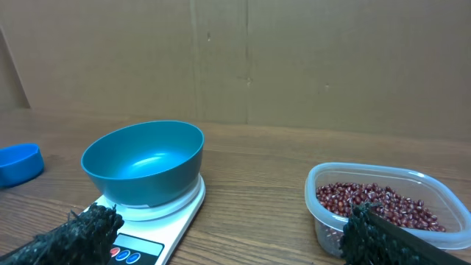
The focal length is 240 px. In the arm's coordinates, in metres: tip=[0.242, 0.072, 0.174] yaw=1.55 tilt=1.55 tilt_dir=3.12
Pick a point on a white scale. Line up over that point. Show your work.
White scale: pixel (151, 232)
Going straight down, the gripper lands: below the picture
Gap right in the picture: about -0.111 m
Gap up in the picture: about 0.143 m
Picture right, in the arm's axes = (cos(yaw), sin(yaw)) = (cos(1.55), sin(1.55)) = (0.021, 1.000)
Picture up, in the arm's axes = (-sin(yaw), cos(yaw)) = (-1.000, 0.021)
Move = gap right * picture right + gap up * picture up = -0.111 * (0.021, 1.000) + 0.143 * (-1.000, 0.021) = (-0.145, -0.108) m
Target = tip + move = (0.242, 0.072) + (-0.145, -0.108) = (0.097, -0.036) m
Distance to move = sqrt((-0.145)^2 + (-0.108)^2) = 0.181 m
Lined up before moving (within 0.02 m)? 0.181 >= 0.02, so no
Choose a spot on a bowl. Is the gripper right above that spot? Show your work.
Bowl: pixel (141, 162)
Going straight down, the gripper lands: below the picture
Gap right in the picture: about -0.165 m
Gap up in the picture: about 0.272 m
Picture right, in the arm's axes = (cos(yaw), sin(yaw)) = (cos(1.55), sin(1.55)) = (0.021, 1.000)
Picture up, in the arm's axes = (-sin(yaw), cos(yaw)) = (-1.000, 0.021)
Move = gap right * picture right + gap up * picture up = -0.165 * (0.021, 1.000) + 0.272 * (-1.000, 0.021) = (-0.275, -0.159) m
Target = tip + move = (0.242, 0.072) + (-0.275, -0.159) = (-0.033, -0.087) m
Distance to move = sqrt((-0.275)^2 + (-0.159)^2) = 0.318 m
Lined up (within 0.02 m)? 0.318 >= 0.02, so no
